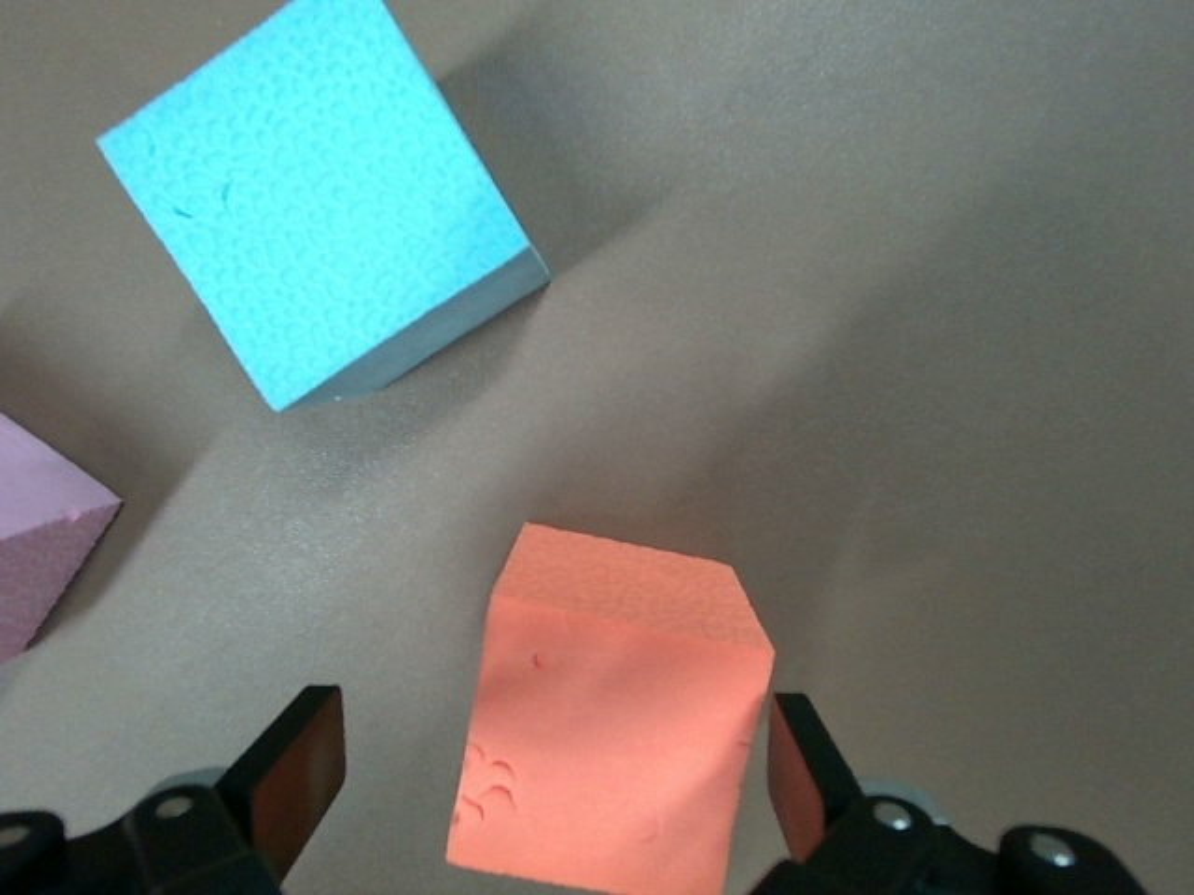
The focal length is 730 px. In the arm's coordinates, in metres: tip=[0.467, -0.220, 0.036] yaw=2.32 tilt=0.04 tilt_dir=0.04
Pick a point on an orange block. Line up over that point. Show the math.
Orange block: pixel (627, 657)
Going straight down, the gripper lands at: (557, 728)
Offset right in the picture ≈ 0.015 m
Offset up in the picture ≈ 0.022 m
Picture right, in the arm's axes = (cos(yaw), sin(yaw)) = (cos(2.32), sin(2.32)) = (-0.681, 0.732)
Picture up, in the arm's axes = (-sin(yaw), cos(yaw)) = (-0.732, -0.681)
Move = offset right * picture right + offset up * picture up = 0.015 * (-0.681, 0.732) + 0.022 * (-0.732, -0.681) = (-0.026, -0.004) m
Goal = tip + move = (0.467, -0.220) + (-0.026, -0.004) = (0.441, -0.224) m
Distance to move = sqrt((-0.026)^2 + (-0.004)^2) = 0.026 m
Lined up before the move (within 0.02 m)? 0.026 >= 0.02, so no
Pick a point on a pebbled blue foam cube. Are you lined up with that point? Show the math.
Pebbled blue foam cube: pixel (308, 178)
Going straight down, the gripper lands at: (557, 728)
Offset right in the picture ≈ -0.042 m
Offset up in the picture ≈ 0.117 m
Picture right, in the arm's axes = (cos(yaw), sin(yaw)) = (cos(2.32), sin(2.32)) = (-0.681, 0.732)
Picture up, in the arm's axes = (-sin(yaw), cos(yaw)) = (-0.732, -0.681)
Move = offset right * picture right + offset up * picture up = -0.042 * (-0.681, 0.732) + 0.117 * (-0.732, -0.681) = (-0.057, -0.110) m
Goal = tip + move = (0.467, -0.220) + (-0.057, -0.110) = (0.410, -0.330) m
Distance to move = sqrt((-0.057)^2 + (-0.110)^2) = 0.124 m
Lined up (within 0.02 m)? 0.124 >= 0.02, so no
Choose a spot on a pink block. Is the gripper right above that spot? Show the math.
Pink block: pixel (56, 511)
Going straight down, the gripper lands at: (557, 728)
Offset right in the picture ≈ -0.128 m
Offset up in the picture ≈ 0.047 m
Picture right, in the arm's axes = (cos(yaw), sin(yaw)) = (cos(2.32), sin(2.32)) = (-0.681, 0.732)
Picture up, in the arm's axes = (-sin(yaw), cos(yaw)) = (-0.732, -0.681)
Move = offset right * picture right + offset up * picture up = -0.128 * (-0.681, 0.732) + 0.047 * (-0.732, -0.681) = (0.053, -0.126) m
Goal = tip + move = (0.467, -0.220) + (0.053, -0.126) = (0.520, -0.346) m
Distance to move = sqrt(0.053^2 + (-0.126)^2) = 0.137 m
Lined up (within 0.02 m)? 0.137 >= 0.02, so no
